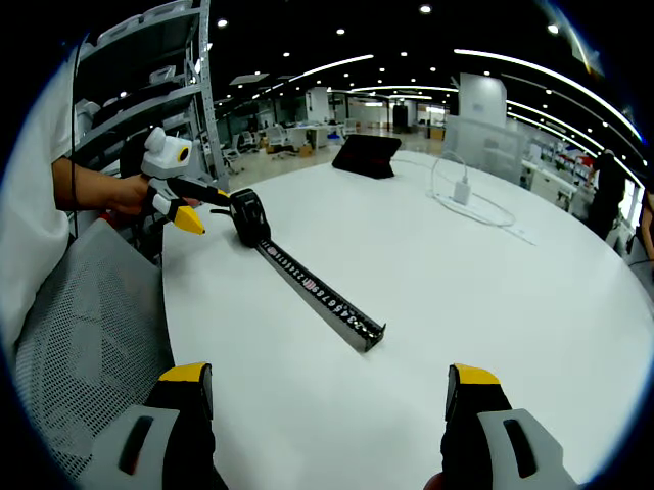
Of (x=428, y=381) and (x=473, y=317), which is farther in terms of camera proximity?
(x=473, y=317)

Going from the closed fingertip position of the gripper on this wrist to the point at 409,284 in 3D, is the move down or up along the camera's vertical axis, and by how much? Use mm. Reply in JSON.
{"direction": "up", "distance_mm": 33}

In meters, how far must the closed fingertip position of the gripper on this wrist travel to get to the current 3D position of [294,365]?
0.070

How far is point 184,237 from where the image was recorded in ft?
1.285

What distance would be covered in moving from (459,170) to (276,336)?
0.826 metres

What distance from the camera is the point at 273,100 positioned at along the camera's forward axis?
4.688 metres

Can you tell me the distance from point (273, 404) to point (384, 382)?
0.095 metres

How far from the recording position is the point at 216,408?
5.39 inches

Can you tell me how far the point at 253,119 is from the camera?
4734 millimetres

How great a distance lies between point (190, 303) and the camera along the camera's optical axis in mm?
239

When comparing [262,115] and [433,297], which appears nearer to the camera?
[433,297]

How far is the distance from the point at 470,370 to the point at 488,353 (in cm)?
13.7

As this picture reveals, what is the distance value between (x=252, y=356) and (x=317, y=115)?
6131 millimetres

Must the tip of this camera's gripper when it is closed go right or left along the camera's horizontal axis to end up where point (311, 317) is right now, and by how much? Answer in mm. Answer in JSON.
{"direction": "left", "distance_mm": 24}

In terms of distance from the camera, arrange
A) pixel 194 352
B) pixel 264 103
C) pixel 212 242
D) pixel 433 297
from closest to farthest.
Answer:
1. pixel 194 352
2. pixel 433 297
3. pixel 212 242
4. pixel 264 103

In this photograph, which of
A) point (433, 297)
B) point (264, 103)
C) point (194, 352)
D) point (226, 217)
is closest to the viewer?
point (194, 352)

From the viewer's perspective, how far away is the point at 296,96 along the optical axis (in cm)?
480.3

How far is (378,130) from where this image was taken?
16.234 feet

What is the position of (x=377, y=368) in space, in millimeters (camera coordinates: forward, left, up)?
(169, -41, -94)

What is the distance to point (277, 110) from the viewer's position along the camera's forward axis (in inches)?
191.48

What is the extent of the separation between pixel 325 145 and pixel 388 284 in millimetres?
4665

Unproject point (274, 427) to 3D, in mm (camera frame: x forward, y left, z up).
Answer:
(129, 44, -132)

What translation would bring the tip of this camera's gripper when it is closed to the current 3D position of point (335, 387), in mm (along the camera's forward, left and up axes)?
(32, -1, -44)

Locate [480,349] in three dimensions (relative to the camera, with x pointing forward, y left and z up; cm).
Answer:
(16.4, -15.0, -9.0)

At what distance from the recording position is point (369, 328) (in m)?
0.189

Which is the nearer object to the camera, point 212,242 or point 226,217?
point 212,242

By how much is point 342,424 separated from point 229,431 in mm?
94
